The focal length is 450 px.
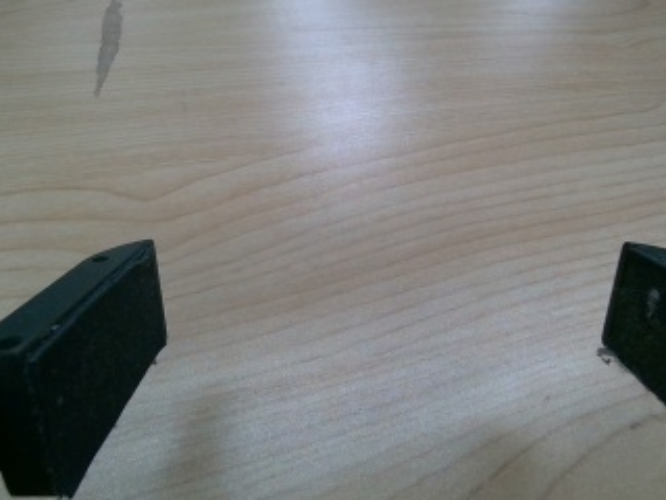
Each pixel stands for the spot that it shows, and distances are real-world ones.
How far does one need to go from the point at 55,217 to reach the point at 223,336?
0.073 meters

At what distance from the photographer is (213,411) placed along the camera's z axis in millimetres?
111

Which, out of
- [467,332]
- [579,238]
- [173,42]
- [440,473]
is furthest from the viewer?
[173,42]

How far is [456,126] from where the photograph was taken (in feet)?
0.605

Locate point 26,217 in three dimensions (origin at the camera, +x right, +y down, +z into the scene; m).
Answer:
(-0.099, -0.010, 0.146)

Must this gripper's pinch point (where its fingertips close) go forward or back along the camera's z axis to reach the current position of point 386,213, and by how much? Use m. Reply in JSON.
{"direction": "forward", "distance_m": 0.042}

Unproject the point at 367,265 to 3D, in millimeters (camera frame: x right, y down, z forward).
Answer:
(11, 5, 140)

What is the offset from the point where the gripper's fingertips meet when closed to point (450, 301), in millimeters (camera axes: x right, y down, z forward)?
(24, 13, 22)

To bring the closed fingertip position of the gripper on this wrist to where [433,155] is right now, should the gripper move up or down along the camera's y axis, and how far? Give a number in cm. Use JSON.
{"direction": "up", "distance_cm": 3.8}

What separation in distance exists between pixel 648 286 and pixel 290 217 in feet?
0.333

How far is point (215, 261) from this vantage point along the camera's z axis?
0.455 feet

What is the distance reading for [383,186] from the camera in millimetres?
161

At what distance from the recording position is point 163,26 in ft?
0.737

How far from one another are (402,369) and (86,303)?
8.0 centimetres

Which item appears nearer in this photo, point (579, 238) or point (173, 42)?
point (579, 238)

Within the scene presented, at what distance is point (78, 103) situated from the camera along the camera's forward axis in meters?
0.184

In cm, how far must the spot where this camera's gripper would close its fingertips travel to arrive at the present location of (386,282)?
2.6

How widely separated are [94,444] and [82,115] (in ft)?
0.499

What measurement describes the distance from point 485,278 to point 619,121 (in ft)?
0.368

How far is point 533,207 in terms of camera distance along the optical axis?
15.8 centimetres

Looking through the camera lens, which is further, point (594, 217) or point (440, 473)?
point (594, 217)

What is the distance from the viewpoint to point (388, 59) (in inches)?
8.41

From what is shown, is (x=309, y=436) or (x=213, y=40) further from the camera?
(x=213, y=40)

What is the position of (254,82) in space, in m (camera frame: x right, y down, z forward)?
(-0.034, -0.073, 0.198)

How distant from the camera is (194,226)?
0.481 ft

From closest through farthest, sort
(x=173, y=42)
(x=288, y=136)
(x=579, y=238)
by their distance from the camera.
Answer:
(x=579, y=238)
(x=288, y=136)
(x=173, y=42)

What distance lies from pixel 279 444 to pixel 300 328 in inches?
1.23
